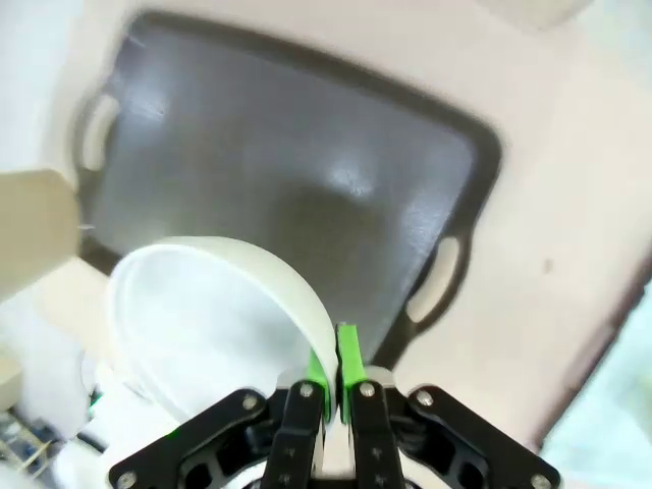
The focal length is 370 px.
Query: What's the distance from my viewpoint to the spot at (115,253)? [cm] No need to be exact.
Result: It's 38 centimetres away.
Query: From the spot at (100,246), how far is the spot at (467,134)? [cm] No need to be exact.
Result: Estimated: 41 centimetres.
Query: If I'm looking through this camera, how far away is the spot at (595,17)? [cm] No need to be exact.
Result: Estimated at 25 centimetres.
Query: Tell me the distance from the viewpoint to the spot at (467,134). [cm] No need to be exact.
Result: Depth: 30 centimetres.
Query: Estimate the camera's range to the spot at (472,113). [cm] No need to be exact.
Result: Maybe 29 centimetres.
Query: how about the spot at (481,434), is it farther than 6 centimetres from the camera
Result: yes
